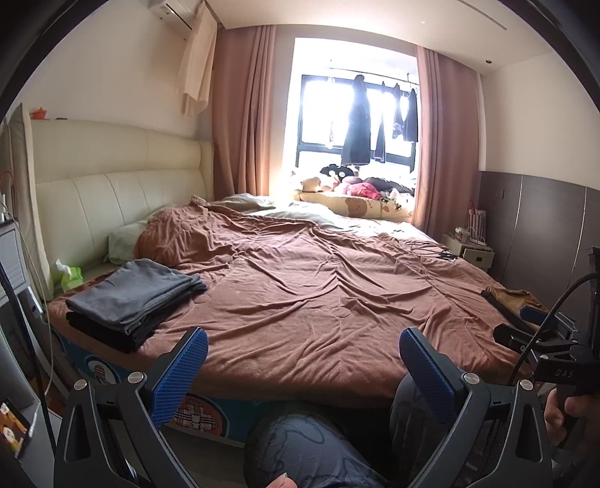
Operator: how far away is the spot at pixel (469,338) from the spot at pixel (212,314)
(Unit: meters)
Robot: 0.675 m
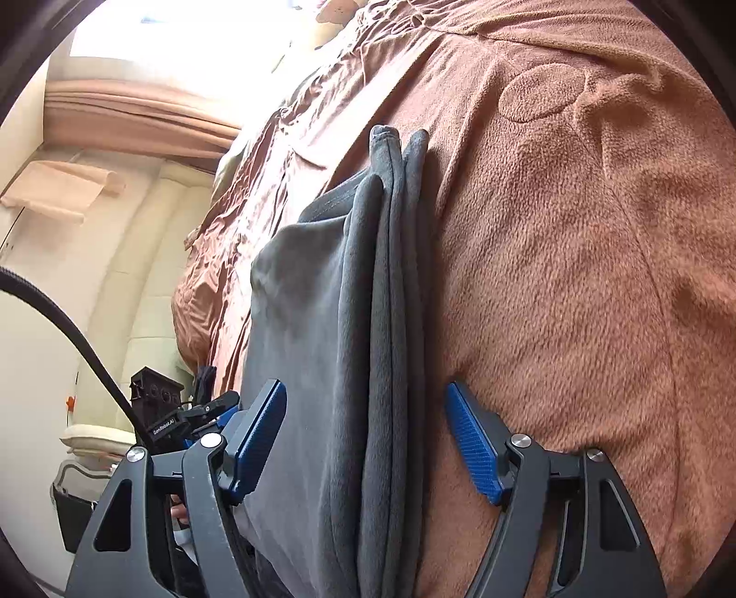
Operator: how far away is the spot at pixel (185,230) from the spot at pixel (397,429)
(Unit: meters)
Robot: 1.714 m
